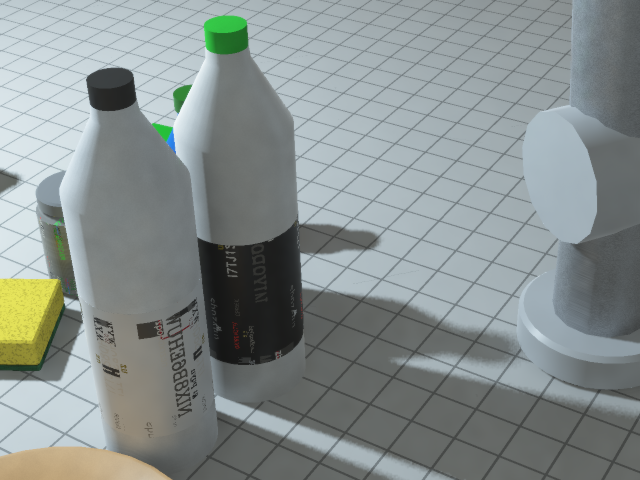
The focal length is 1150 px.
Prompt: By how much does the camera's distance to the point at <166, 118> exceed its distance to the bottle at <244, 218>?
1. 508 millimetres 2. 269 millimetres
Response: 1

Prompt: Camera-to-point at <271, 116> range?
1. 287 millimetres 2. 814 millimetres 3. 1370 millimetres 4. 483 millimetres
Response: 2

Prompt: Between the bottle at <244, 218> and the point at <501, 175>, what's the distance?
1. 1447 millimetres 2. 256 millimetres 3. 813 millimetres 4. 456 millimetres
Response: 4

